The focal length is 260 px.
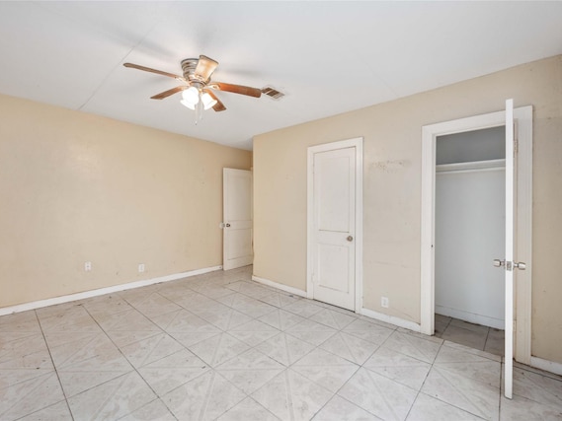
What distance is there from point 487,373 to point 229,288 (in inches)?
123

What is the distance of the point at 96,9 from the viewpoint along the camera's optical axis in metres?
1.59

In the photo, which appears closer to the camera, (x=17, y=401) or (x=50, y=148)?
(x=17, y=401)

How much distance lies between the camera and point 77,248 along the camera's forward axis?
135 inches

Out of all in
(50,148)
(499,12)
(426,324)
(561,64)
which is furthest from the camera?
(50,148)

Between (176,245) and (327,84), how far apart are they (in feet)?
11.6

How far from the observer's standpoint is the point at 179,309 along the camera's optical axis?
3.19 metres

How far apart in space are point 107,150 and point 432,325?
4644 mm

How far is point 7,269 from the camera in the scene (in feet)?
9.63

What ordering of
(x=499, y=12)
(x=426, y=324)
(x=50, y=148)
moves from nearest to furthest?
(x=499, y=12)
(x=426, y=324)
(x=50, y=148)

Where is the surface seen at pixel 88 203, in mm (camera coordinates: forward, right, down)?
(3525, -2673, -95)

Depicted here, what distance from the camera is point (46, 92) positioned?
280 cm

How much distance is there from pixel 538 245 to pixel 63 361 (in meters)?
3.99

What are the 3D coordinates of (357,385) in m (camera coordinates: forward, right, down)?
(1.88, 0.55, 1.28)

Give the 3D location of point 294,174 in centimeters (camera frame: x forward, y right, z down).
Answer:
(382, 20, -54)

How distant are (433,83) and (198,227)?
4.07 meters

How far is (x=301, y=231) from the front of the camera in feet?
12.3

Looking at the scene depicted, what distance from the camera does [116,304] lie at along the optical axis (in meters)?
3.32

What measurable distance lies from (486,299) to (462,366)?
1.10 meters

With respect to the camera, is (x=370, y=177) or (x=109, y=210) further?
(x=109, y=210)

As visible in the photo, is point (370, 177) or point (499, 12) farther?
point (370, 177)

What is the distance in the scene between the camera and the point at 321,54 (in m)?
2.07

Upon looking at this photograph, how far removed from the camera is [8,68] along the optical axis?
231 cm
